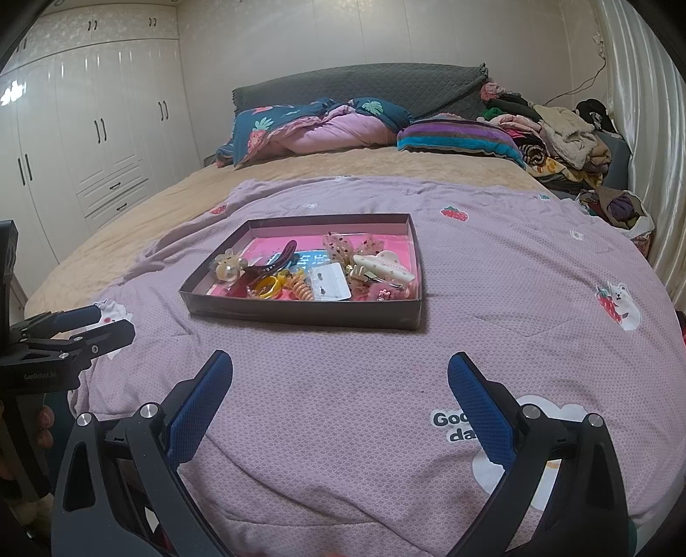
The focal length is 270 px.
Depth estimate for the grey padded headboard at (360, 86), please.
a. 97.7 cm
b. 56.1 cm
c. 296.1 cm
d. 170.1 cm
d. 170.1 cm
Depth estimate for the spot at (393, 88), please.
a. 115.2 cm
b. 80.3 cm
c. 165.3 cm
c. 165.3 cm
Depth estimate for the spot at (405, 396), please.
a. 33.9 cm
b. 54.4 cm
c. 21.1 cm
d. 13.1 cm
c. 21.1 cm
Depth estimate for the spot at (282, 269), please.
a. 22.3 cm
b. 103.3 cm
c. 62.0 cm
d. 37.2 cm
d. 37.2 cm
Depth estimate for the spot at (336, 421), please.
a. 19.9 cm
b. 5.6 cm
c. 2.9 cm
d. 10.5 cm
a. 19.9 cm
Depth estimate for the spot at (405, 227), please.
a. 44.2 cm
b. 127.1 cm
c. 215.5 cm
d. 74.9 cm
a. 44.2 cm
